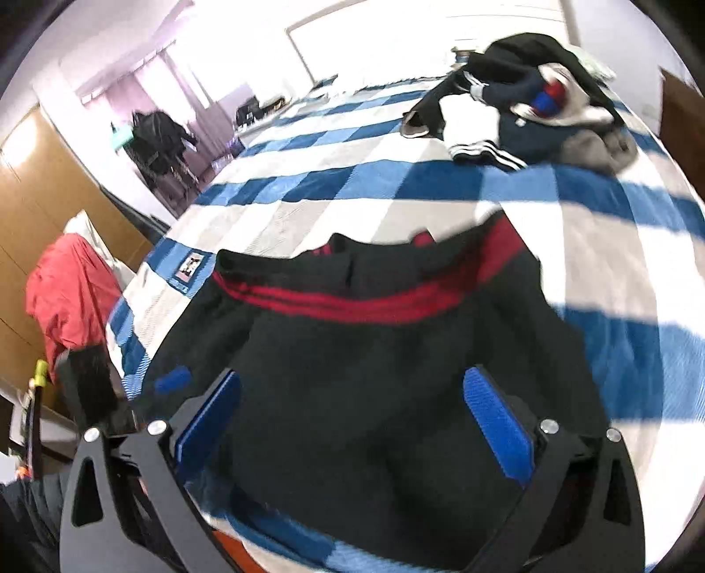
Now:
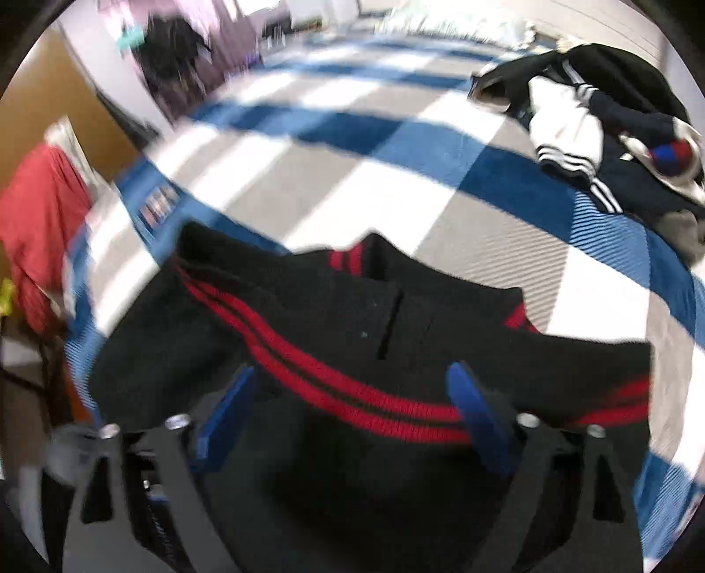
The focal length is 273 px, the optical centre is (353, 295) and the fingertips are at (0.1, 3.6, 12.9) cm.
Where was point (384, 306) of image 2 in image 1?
[345, 262]
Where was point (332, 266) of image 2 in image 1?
[314, 254]
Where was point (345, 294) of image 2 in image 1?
[322, 263]
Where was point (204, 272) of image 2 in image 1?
[236, 274]
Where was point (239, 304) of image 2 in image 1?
[264, 288]
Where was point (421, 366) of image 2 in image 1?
[375, 284]
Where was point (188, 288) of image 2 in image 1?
[226, 291]
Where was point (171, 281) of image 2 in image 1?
[215, 290]
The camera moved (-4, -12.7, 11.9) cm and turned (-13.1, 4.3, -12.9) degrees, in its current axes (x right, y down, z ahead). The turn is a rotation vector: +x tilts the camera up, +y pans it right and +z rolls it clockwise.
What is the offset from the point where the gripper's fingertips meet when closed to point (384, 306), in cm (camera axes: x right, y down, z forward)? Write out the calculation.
Same point in image 1: (345, 262)
Lens distortion: small
Without the rotation = (345, 262) rotated by (13.1, -4.3, 12.9) degrees = (339, 192)
Parallax in y = 192 − 306 = -114 px
Pixels from centre = 192 − 295 = -103 px
Depth = (focal length × move down − pixels from centre × move ahead) ÷ parallax = (273 × (-12.7) − (-103) × 11.9) ÷ (-114) = (-3467.1 − (-1225.7)) ÷ (-114) = -2241.4 ÷ (-114) = 19.7 cm
Right of the camera = (x − centre x) × depth ÷ focal length = (384 − 353) × 19.7 ÷ 273 = 2.2 cm
Down from the camera = (y − centre y) × depth ÷ focal length = (306 − 295) × 19.7 ÷ 273 = 0.8 cm
Offset = (right, down, depth) − fingertips = (2.2, 0.8, 19.7) − (0.1, 3.6, 12.9) = (2.1, -2.8, 6.8) cm
If I closed now, would that point be between the fingertips? no
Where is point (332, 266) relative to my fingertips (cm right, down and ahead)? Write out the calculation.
Same point in image 1: (314, 254)
Lens distortion: small
Without the rotation = (314, 254) rotated by (13.1, -4.3, 12.9) degrees = (308, 175)
Parallax in y = 175 − 266 = -91 px
Pixels from centre = 175 − 295 = -120 px
Depth = (focal length × move down − pixels from centre × move ahead) ÷ parallax = (273 × (-12.7) − (-120) × 11.9) ÷ (-91) = (-3467.1 − (-1428)) ÷ (-91) = -2039.1 ÷ (-91) = 22.4 cm
Right of the camera = (x − centre x) × depth ÷ focal length = (332 − 353) × 22.4 ÷ 273 = -1.7 cm
Down from the camera = (y − centre y) × depth ÷ focal length = (266 − 295) × 22.4 ÷ 273 = -2.4 cm
Offset = (right, down, depth) − fingertips = (-1.7, -2.4, 22.4) − (0.1, 3.6, 12.9) = (-1.8, -6.0, 9.5) cm
If I closed now, would that point be between the fingertips? no
